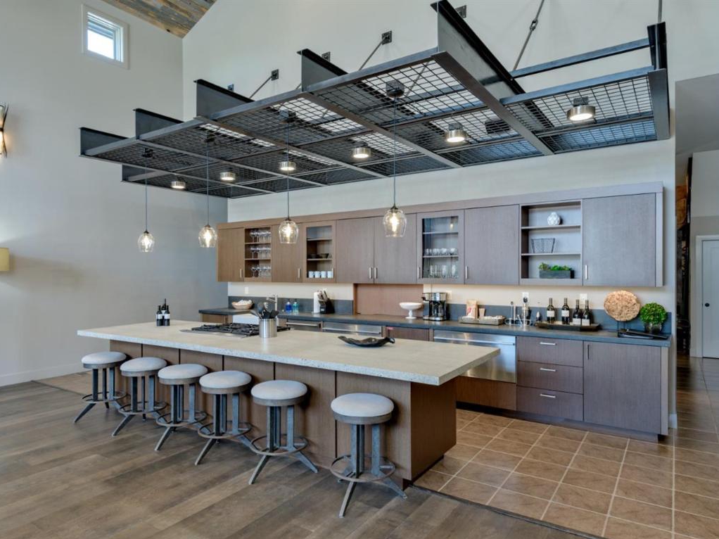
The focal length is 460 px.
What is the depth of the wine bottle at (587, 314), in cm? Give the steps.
Endpoints: (587, 299), (587, 326)
True size ≈ 26.2 cm
Size in the image = 326 - 299 = 27 px
Distance from the camera = focal length · true size / size in the image = 460 · 26.2 / 27 = 446.4 cm
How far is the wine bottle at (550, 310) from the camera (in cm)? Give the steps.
Endpoints: (551, 297), (551, 323)
True size ≈ 25.6 cm
Size in the image = 323 - 297 = 26 px
Distance from the camera = focal length · true size / size in the image = 460 · 25.6 / 26 = 452.9 cm
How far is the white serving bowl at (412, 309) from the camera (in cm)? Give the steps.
Endpoints: (399, 305), (423, 305)
True size ≈ 28.8 cm
Size in the image = 423 - 399 = 24 px
Distance from the camera = focal length · true size / size in the image = 460 · 28.8 / 24 = 552.0 cm
